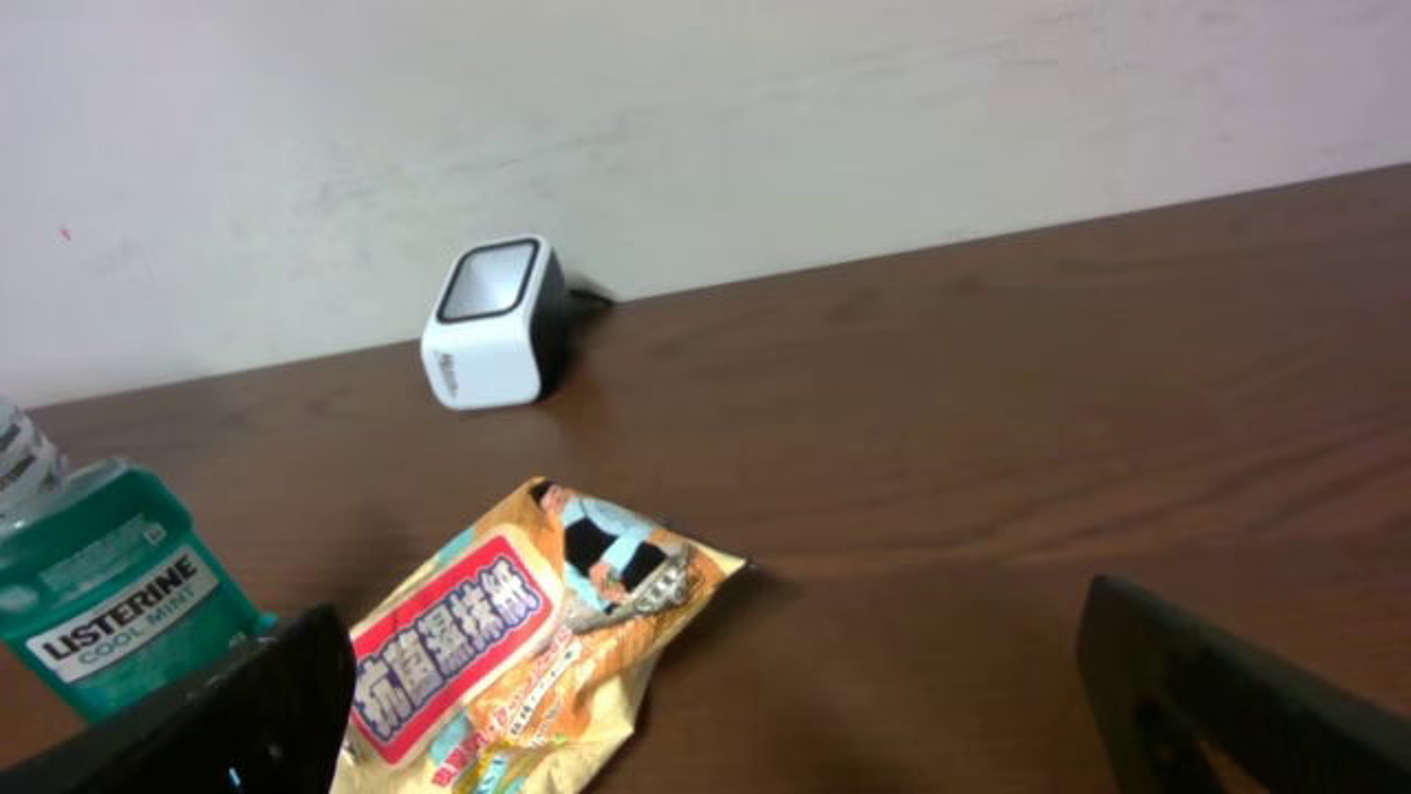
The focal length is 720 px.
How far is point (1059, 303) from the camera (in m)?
0.452
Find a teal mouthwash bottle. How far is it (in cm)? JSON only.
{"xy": [124, 607], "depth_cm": 26.5}
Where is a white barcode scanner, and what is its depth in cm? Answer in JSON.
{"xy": [497, 327], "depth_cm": 49.6}
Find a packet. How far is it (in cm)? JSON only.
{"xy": [508, 647], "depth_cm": 26.3}
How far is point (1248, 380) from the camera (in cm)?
35.0
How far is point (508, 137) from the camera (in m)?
0.569
